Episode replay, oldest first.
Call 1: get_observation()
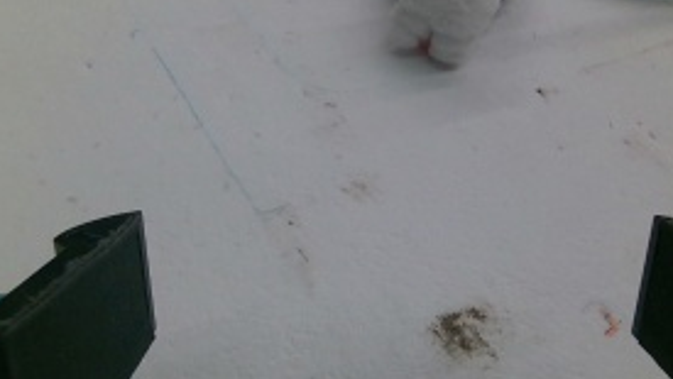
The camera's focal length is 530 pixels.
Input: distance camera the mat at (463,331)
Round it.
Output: 18 cm.
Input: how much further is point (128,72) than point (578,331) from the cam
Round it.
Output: 8 cm.
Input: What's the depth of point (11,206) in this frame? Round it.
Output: 20 cm.
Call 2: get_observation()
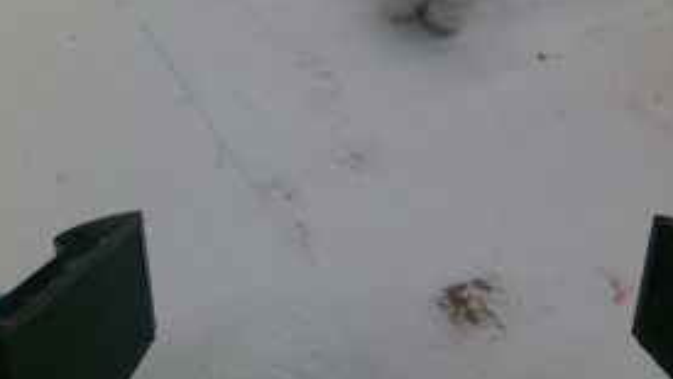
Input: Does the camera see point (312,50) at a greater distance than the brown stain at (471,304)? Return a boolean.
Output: True
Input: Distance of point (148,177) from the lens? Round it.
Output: 20 cm.
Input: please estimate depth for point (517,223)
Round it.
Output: 20 cm.
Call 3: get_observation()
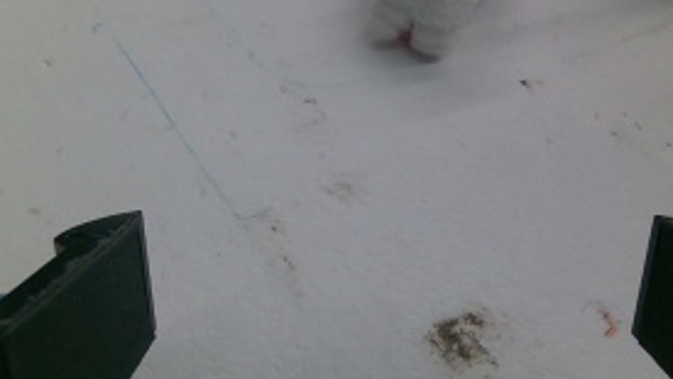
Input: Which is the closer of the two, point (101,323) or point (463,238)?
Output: Point (101,323).
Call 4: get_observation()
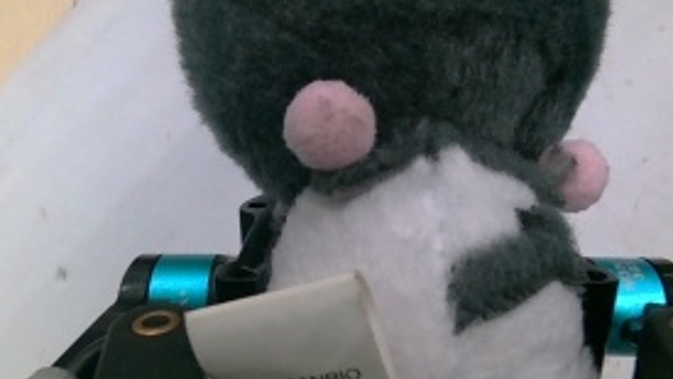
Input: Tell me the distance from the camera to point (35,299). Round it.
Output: 25 cm.
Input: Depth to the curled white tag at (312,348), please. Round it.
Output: 6 cm.
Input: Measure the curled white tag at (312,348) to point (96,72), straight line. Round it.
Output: 27 cm.
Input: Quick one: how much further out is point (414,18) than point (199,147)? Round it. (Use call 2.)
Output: 8 cm.
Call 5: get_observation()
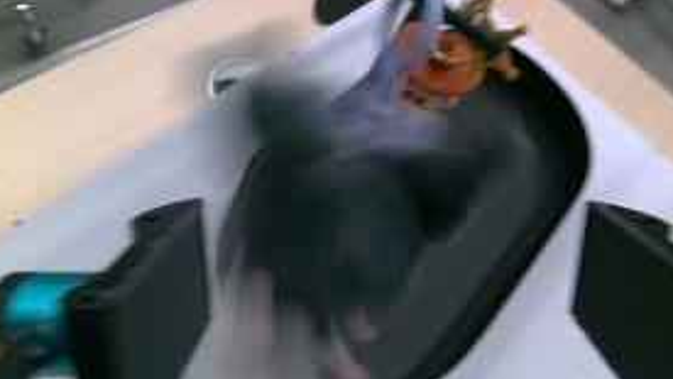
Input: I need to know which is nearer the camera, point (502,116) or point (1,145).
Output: Point (1,145).
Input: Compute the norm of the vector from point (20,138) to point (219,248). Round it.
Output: 13 cm.
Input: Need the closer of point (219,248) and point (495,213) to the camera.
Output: Point (219,248).
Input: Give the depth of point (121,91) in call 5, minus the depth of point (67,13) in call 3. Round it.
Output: 6 cm.
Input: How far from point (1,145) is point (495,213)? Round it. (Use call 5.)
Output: 30 cm.
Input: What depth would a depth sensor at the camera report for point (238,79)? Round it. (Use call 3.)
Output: 25 cm.
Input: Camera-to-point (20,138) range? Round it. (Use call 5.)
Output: 30 cm.
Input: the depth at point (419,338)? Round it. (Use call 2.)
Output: 17 cm.
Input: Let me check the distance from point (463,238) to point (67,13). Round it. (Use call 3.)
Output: 23 cm.
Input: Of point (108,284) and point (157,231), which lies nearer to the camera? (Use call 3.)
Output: Point (108,284).
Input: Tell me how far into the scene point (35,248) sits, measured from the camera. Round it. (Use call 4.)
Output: 25 cm.
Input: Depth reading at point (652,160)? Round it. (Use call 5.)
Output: 44 cm.
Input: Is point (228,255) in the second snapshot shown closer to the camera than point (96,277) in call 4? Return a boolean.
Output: True
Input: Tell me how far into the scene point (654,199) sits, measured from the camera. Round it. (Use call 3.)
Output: 23 cm.
